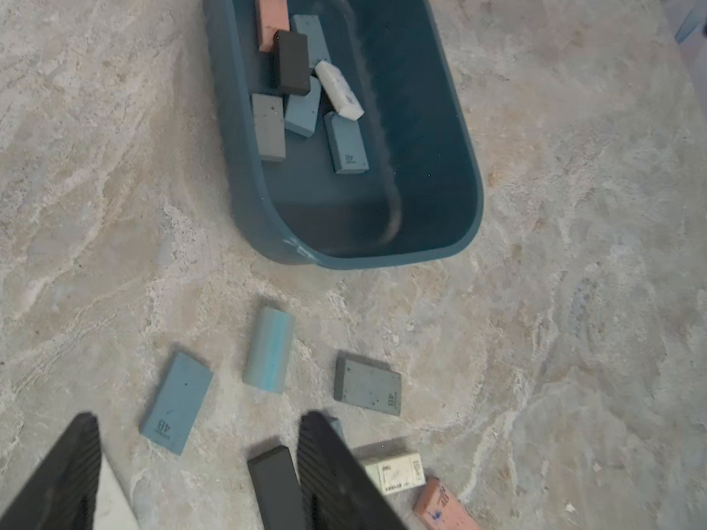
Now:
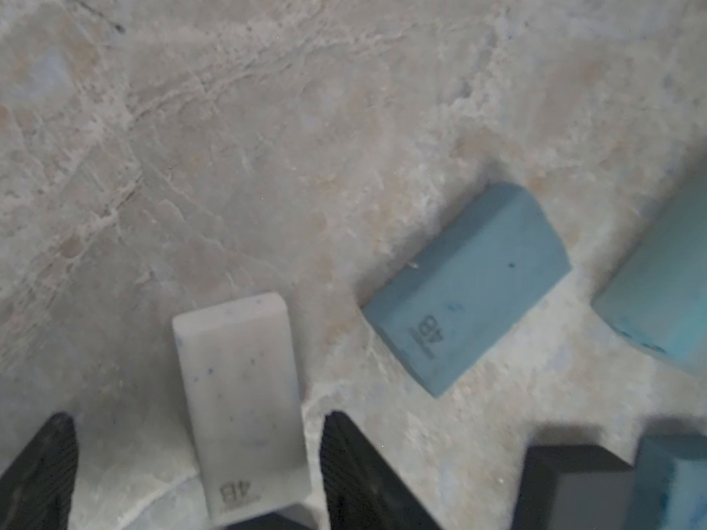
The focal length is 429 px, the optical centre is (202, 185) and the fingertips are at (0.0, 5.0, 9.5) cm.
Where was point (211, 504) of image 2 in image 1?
out of view
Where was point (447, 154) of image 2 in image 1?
[151, 349]
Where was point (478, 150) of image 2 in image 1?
[164, 342]
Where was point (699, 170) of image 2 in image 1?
[260, 307]
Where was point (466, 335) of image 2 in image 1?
[179, 422]
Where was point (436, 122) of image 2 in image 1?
[142, 339]
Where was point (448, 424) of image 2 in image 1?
[203, 468]
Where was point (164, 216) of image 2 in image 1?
[39, 429]
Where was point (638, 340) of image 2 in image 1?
[272, 388]
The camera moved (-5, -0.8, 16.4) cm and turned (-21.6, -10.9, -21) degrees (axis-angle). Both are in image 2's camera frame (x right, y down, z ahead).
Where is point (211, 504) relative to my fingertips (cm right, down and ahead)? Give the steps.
In image 1: out of view, so can't triangulate
Estimated depth: about 9.5 cm
Right of the camera: about 0.2 cm
Down from the camera: about 6.6 cm
From the fingertips = (right, down, depth) - fingertips = (0.2, 6.6, 9.5) - (0.0, 5.0, 9.5) = (0.2, 1.6, 0.0) cm
If I closed now, would that point be between the fingertips? maybe
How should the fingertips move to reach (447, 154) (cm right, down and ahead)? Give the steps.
In image 1: (151, 349)
Lens distortion: small
With the camera's turn undone = (151, 349) rotated by (21.6, 10.9, 21) degrees = (210, 170)
Parallax in x = 210 - 447 = -237 px
Pixels from centre = 210 - 202 = 8 px
Depth = (focal length * move right - pixels from centre * move ahead) / parallax = (429 * (-5) - 8 * 16.4) / (-237) = (-2145 - 131.2) / (-237) = -2276.2 / (-237) = 9.6 cm
Right of the camera = (x - centre x) * depth / focal length = (447 - 202) * 9.6 / 429 = 5.5 cm
Down from the camera = (y - centre y) * depth / focal length = (154 - 185) * 9.6 / 429 = -0.7 cm
From the fingertips = (right, down, depth) - fingertips = (5.5, -0.7, 9.6) - (0.0, 5.0, 9.5) = (5.5, -5.7, 0.1) cm
If I closed now, would that point be between the fingertips? no
